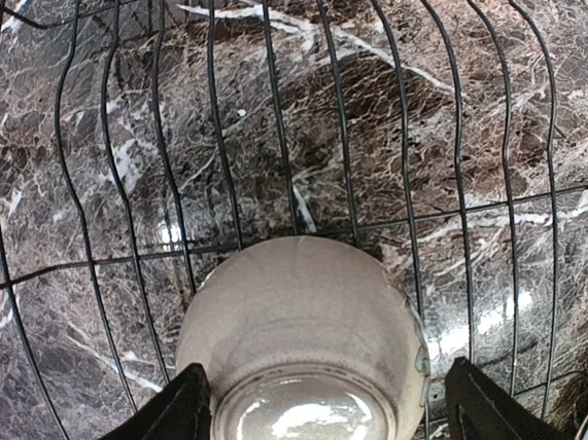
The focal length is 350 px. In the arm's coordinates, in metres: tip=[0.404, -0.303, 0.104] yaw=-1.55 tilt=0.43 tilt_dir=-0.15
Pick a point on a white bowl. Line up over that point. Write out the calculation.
White bowl: at (303, 336)
Where the gripper would land: (329, 381)
Error right in the image ≈ -0.007 m
Error up in the image ≈ 0.011 m
Image right, in the arm's axes = (cos(yaw), sin(yaw)) = (cos(-1.55), sin(-1.55)) = (0.021, -1.000)
Image up, in the arm's axes = (-sin(yaw), cos(yaw)) = (1.000, 0.021)
Move = error right × image right + error up × image up = -0.007 × (0.021, -1.000) + 0.011 × (1.000, 0.021) = (0.011, 0.007) m
New position = tip + move = (0.404, -0.303) + (0.011, 0.007) = (0.415, -0.296) m
Length of the move = √(0.011² + 0.007²) = 0.013 m
Lined up to begin with (within 0.02 m)? 0.013 < 0.02, so yes
